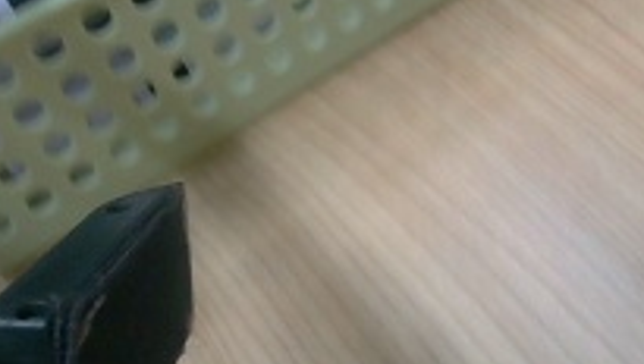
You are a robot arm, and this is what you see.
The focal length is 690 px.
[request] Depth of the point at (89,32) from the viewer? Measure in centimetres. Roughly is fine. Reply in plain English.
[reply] Looking through the camera, the point at (89,32) is about 20 centimetres away.
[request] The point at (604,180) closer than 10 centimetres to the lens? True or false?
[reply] False.
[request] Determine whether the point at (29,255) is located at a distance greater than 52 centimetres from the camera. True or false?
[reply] False.
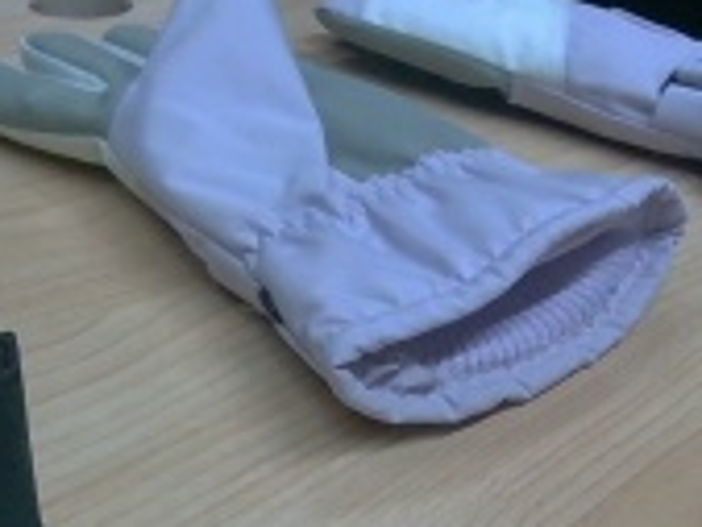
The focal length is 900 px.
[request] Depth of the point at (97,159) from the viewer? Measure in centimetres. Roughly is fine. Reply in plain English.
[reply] Looking through the camera, the point at (97,159) is about 29 centimetres away.
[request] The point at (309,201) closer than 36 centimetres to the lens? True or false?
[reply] True.
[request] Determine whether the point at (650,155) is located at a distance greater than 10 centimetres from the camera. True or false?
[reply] True.
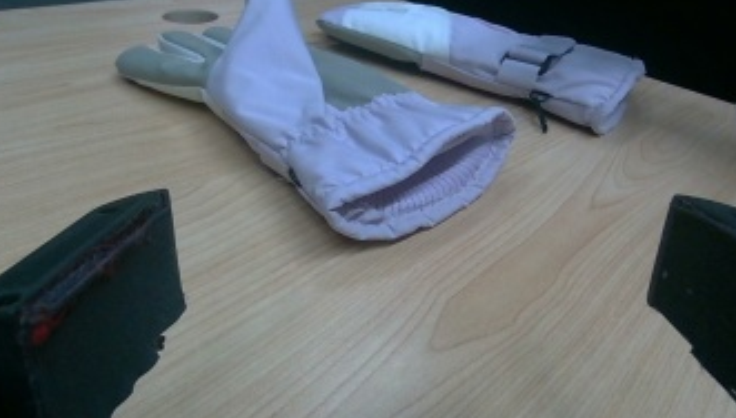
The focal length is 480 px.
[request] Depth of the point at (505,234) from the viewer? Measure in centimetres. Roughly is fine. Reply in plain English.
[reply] Looking through the camera, the point at (505,234) is about 22 centimetres away.
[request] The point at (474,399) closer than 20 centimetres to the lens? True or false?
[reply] True.
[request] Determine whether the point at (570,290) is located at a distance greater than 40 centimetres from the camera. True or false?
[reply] False.
